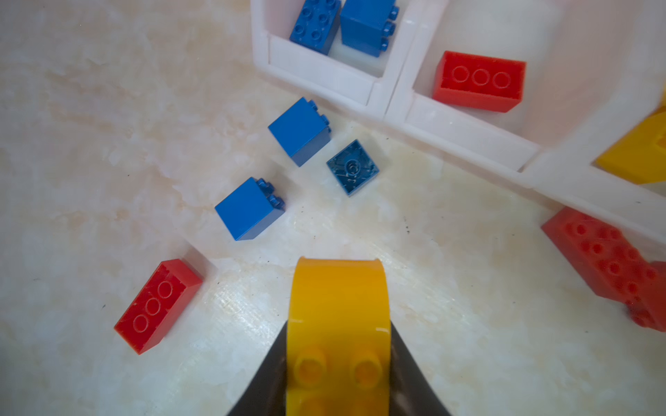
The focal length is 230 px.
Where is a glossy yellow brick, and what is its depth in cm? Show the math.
Position in the image: (338, 327)
Edges: (287, 336), (390, 338)
Apparent span = √((390 - 287)² + (338 - 336)²) = 103 px
True span ≈ 3.1 cm
Depth = focal length × true span / apparent span = 230 × 3.1 / 103 = 6.9 cm
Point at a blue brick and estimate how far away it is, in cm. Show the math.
Position in the image: (301, 130)
Edges: (282, 147), (320, 115)
Apparent span = √((320 - 282)² + (147 - 115)²) = 50 px
True span ≈ 3.9 cm
Depth = focal length × true span / apparent span = 230 × 3.9 / 50 = 17.9 cm
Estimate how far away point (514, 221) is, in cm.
20.0
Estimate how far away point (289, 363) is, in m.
0.070
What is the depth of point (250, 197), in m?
0.187
